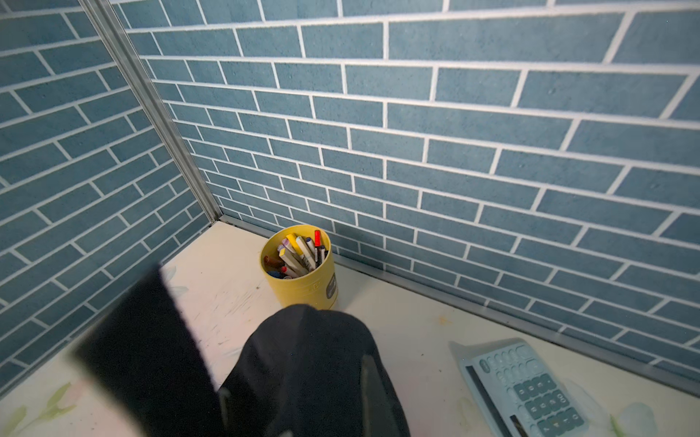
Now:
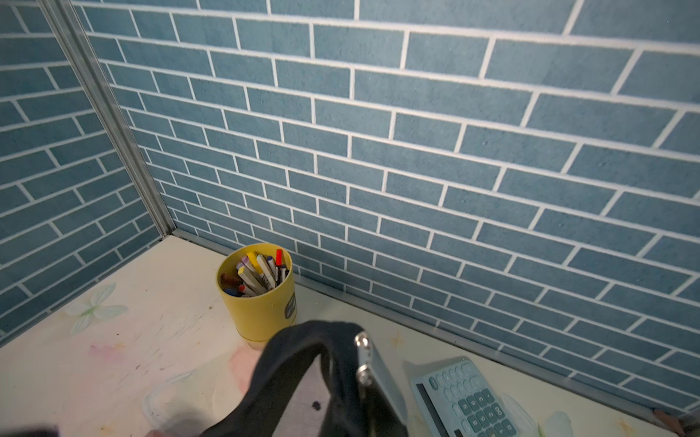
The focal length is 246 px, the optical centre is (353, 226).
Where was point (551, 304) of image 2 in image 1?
[633, 282]
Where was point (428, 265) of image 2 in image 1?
[476, 241]
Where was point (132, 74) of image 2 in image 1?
[169, 66]
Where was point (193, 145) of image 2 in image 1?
[229, 131]
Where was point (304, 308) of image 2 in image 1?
[344, 288]
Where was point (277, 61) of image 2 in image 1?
[303, 28]
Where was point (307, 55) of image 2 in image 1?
[335, 14]
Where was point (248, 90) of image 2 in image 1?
[276, 65]
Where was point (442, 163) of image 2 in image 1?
[495, 122]
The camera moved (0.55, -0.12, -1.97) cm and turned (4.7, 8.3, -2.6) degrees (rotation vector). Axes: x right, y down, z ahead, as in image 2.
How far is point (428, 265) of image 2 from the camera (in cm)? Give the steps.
Same point in image 1: (476, 241)
Lens distortion: small
Without the rotation = (476, 241) rotated by (-4.7, -8.3, 2.6) degrees = (434, 264)
Parallax in x = 434 − 428 = 6 px, too small to triangulate
Depth ≈ 45.7 cm
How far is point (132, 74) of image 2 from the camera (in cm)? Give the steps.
Same point in image 1: (169, 66)
Lens distortion: small, but non-square pixels can throw off triangulation
Depth ≈ 48.4 cm
